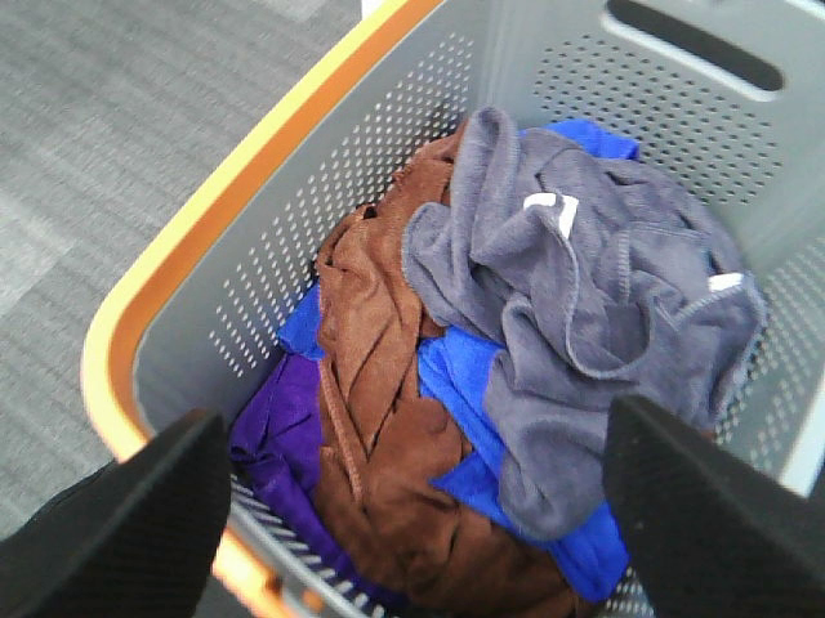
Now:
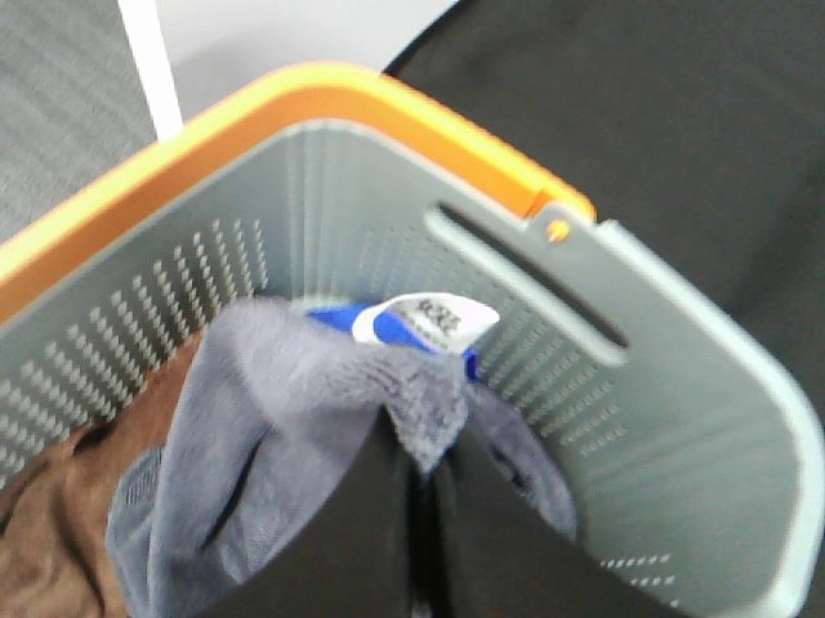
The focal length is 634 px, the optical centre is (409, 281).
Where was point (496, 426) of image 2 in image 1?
[667, 190]
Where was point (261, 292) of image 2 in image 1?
[459, 121]
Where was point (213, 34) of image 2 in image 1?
out of view
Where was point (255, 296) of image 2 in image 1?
[456, 123]
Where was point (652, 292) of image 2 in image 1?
[802, 17]
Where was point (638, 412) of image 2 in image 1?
[789, 143]
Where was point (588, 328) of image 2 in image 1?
[743, 82]
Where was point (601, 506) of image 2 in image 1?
[757, 246]
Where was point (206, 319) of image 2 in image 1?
[430, 134]
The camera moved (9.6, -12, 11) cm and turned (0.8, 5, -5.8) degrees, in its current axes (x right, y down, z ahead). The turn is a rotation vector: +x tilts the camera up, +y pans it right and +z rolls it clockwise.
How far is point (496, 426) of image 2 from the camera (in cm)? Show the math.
In image 1: (667, 190)
Lens distortion: small
Corrected for the turn = (667, 190) rotated by (-0.8, -5, 5.8) degrees = (611, 225)
Parallax in y = 225 − 426 = -201 px
Pixels from centre = 225 − 281 = -56 px
Depth = (focal length × move down − pixels from centre × move ahead) ÷ parallax = (634 × (-12) − (-56) × 11) ÷ (-201) = (-7608 − (-616)) ÷ (-201) = -6992 ÷ (-201) = 34.8 cm
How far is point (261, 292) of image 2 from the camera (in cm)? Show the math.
In image 1: (459, 121)
Lens distortion: small
Corrected for the turn = (459, 121) rotated by (-0.8, -5, 5.8) degrees = (419, 134)
Parallax in x = 419 − 261 = 158 px
Pixels from centre = 419 − 409 = 10 px
Depth = (focal length × move right − pixels from centre × move ahead) ÷ parallax = (634 × 9.6 − 10 × 11) ÷ 158 = (6086.4 − 110) ÷ 158 = 5976.4 ÷ 158 = 37.8 cm
